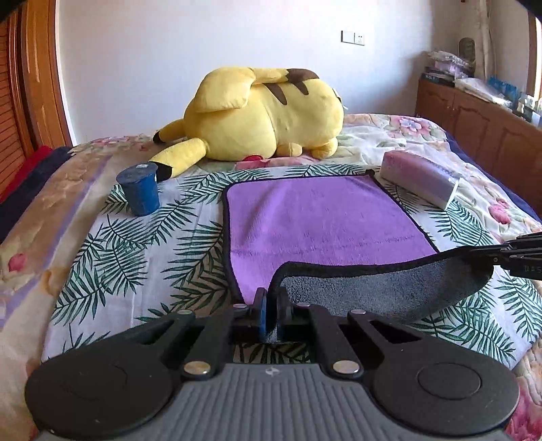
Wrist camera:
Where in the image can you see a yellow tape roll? Not visible
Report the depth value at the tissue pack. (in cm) Around 39.5 centimetres
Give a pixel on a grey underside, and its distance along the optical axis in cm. column 383, row 292, 17.5 centimetres
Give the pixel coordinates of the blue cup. column 139, row 192
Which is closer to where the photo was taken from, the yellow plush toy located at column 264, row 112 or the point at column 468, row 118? The yellow plush toy located at column 264, row 112
